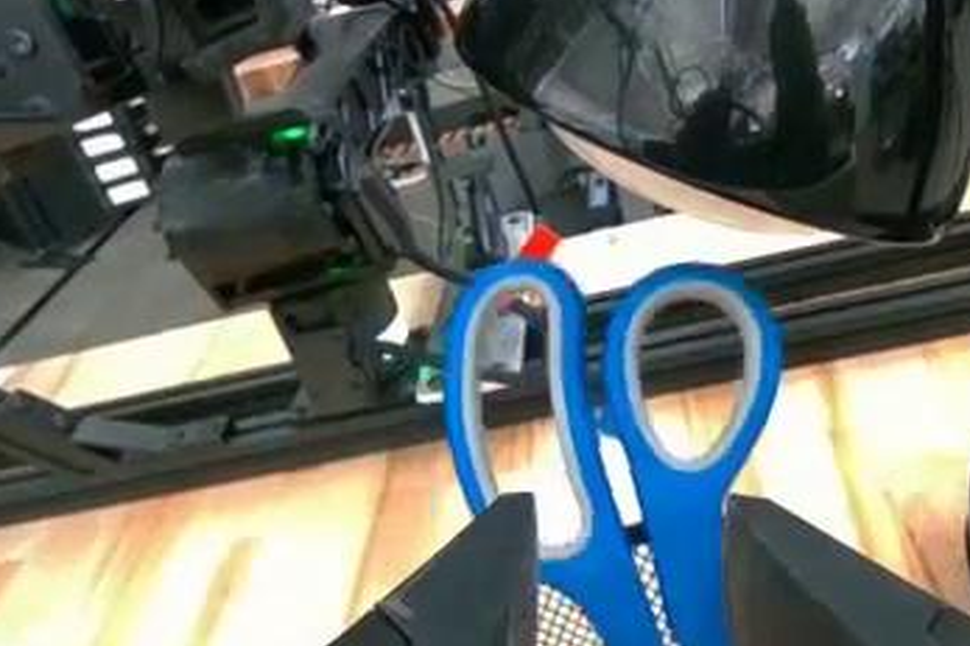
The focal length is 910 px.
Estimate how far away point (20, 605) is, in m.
0.409
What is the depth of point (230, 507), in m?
0.430
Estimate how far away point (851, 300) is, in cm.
40.3
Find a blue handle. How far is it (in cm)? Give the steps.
Pixel: (686, 485)
Opposite edges: (660, 592), (706, 268)
Size in the image = sqrt((706 - 660)**2 + (592 - 268)**2) = 327 px
Physical size ~ 7.0 cm
Depth = focal length * physical size / size in the image = 910 * 7.0 / 327 = 19.5 cm
